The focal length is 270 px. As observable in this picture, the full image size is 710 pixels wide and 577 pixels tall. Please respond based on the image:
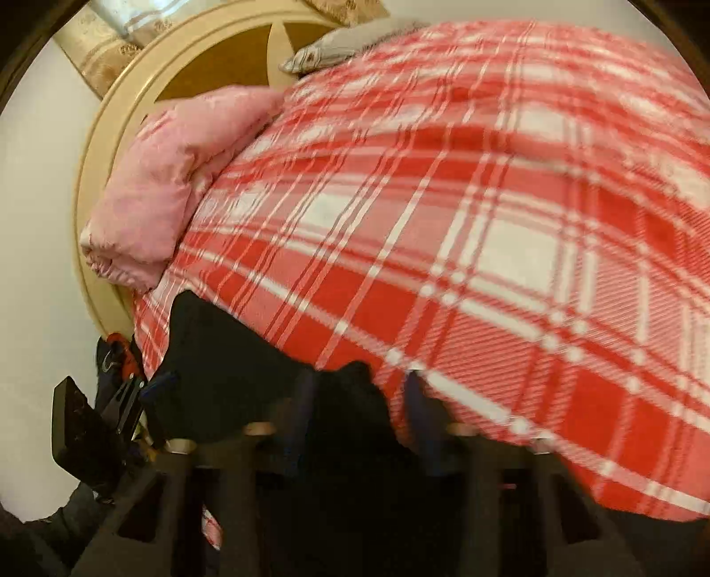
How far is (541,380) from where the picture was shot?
0.097 metres

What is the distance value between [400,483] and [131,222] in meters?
0.496

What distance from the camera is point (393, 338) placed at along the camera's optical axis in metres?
0.141

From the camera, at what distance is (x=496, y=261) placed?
5.20 inches

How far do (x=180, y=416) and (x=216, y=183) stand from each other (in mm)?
449

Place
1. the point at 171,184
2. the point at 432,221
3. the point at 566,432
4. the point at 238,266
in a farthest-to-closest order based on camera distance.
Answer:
the point at 171,184 → the point at 238,266 → the point at 432,221 → the point at 566,432

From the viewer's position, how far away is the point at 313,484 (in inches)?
4.50

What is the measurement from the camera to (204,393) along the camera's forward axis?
0.180 meters

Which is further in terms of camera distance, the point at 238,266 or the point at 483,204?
the point at 238,266

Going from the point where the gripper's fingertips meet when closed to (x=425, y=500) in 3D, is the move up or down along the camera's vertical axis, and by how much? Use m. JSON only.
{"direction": "down", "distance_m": 0.048}

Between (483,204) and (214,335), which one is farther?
(214,335)

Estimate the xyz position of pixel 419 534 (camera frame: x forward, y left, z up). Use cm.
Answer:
(8.4, -2.7, -9.8)

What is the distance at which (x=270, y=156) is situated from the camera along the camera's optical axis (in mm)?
377

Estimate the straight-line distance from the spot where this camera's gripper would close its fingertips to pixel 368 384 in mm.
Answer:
6

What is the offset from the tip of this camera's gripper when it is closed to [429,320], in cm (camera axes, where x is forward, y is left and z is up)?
(0.7, -3.6, 2.9)

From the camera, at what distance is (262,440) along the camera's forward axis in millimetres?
76

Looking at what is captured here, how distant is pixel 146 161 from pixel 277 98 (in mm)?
360

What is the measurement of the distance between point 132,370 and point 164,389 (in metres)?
0.476

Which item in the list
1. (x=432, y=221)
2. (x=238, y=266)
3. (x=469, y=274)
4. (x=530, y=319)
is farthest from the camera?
(x=238, y=266)

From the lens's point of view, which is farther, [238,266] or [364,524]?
[238,266]

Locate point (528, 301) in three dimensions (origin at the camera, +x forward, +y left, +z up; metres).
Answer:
(0.115, -0.084, 0.002)

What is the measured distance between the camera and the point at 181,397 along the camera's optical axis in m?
0.193

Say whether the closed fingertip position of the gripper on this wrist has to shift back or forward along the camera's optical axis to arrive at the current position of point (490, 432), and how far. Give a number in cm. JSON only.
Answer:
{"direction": "back", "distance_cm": 3.1}

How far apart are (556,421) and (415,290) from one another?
0.330ft

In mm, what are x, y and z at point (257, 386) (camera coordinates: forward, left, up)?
(159, 63, -51)

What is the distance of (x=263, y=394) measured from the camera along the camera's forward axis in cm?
15.4

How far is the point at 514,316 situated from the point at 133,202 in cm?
52.4
